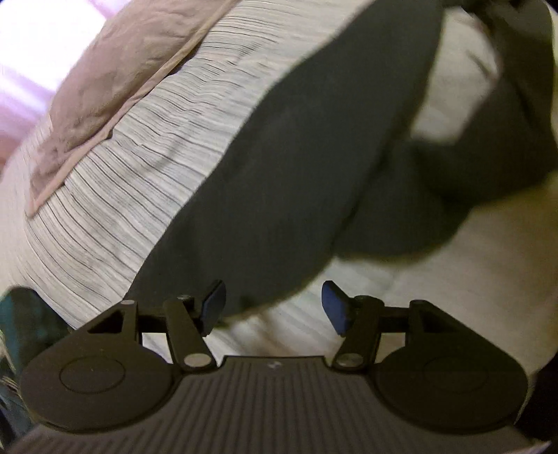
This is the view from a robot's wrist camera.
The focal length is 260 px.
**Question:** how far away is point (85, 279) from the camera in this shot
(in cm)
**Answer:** 26.2 centimetres

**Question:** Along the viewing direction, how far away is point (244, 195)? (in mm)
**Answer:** 229 millimetres

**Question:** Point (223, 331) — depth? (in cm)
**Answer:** 21.7 centimetres

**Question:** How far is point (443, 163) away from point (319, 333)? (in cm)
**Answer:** 17.5 centimetres

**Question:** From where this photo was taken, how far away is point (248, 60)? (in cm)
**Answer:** 29.1 centimetres

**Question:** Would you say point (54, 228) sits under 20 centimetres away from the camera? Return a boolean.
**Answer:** false

